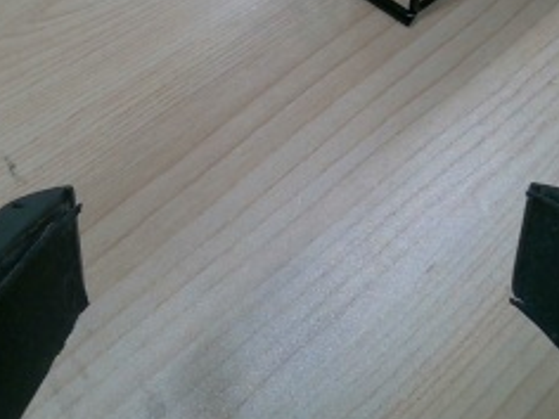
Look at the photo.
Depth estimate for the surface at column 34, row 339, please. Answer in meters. 0.076m.
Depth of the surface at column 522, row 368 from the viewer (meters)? 0.140m.
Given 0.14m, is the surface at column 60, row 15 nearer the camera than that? No.
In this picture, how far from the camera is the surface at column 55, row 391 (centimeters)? 14.6cm.
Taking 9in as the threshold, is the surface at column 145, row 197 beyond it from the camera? No.
